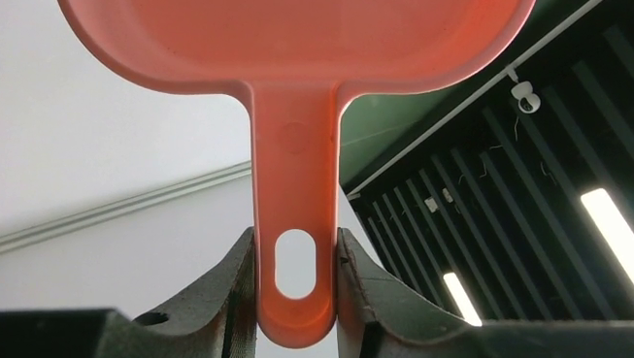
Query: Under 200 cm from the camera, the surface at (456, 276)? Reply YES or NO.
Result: NO.
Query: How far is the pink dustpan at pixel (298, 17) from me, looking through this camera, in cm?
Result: Approx. 13.7 cm.
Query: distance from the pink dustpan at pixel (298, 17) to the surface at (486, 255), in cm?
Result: Approx. 274.9 cm.
